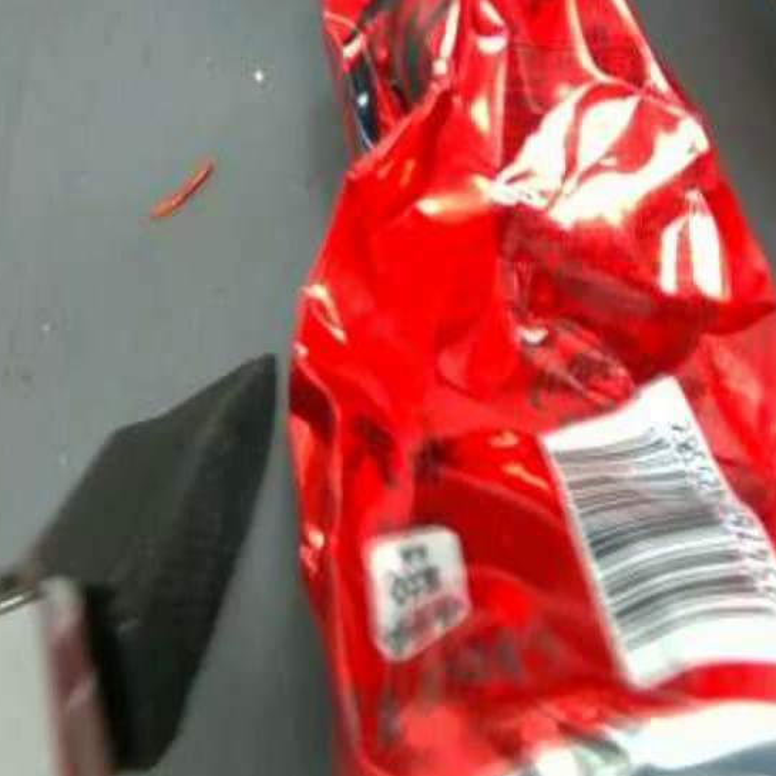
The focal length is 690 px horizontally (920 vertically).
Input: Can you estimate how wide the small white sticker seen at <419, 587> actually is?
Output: About 1.1 cm
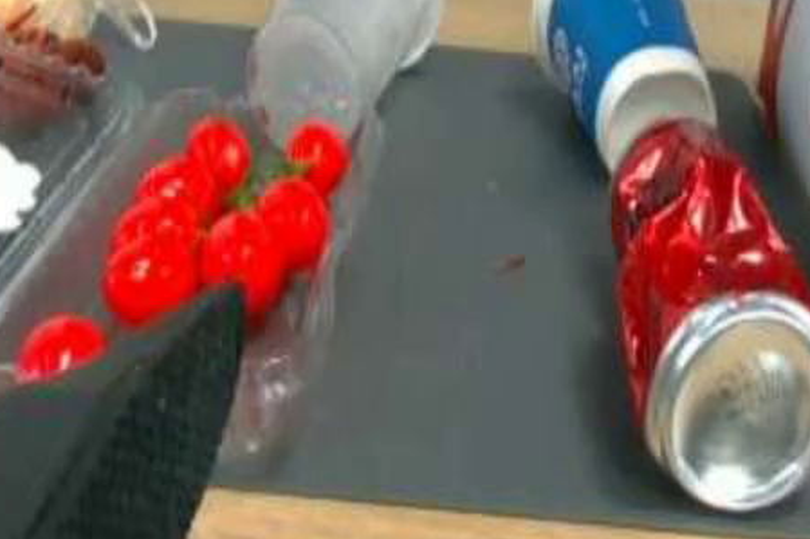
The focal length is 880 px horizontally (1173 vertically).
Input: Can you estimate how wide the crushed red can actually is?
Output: About 6.6 cm
